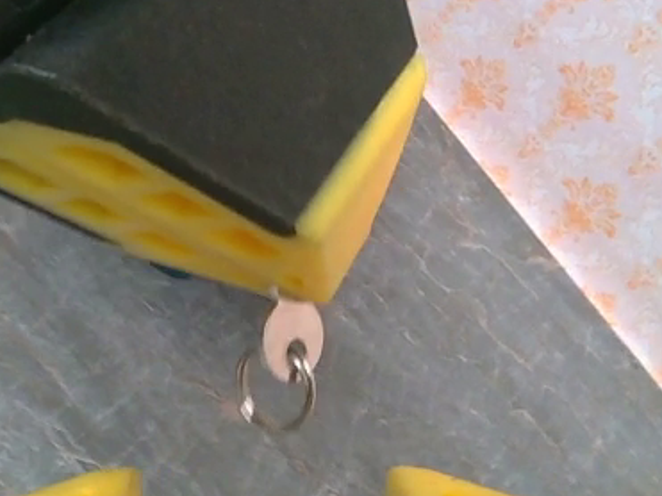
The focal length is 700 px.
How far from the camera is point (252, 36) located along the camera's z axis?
78 mm

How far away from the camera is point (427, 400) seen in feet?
1.447

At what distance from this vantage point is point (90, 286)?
1.202 ft

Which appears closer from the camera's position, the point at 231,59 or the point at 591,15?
the point at 231,59

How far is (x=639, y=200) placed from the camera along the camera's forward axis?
0.576 meters

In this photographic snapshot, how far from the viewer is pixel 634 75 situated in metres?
0.556

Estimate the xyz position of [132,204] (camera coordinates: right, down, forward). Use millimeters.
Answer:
(-25, -6, 87)

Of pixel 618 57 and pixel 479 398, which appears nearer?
pixel 479 398

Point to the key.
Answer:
(291, 336)

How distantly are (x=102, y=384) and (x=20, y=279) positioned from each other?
0.231 feet

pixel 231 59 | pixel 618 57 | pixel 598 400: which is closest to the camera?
pixel 231 59

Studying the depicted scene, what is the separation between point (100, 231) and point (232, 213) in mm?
33

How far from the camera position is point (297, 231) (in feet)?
0.275

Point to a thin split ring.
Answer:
[275,396]

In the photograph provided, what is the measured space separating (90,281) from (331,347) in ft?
0.486

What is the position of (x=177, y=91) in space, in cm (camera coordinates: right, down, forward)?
(-1.6, -1.6, 7.1)

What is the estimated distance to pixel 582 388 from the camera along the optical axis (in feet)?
1.713

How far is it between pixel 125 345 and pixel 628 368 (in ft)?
1.310

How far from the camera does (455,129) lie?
66.6 centimetres
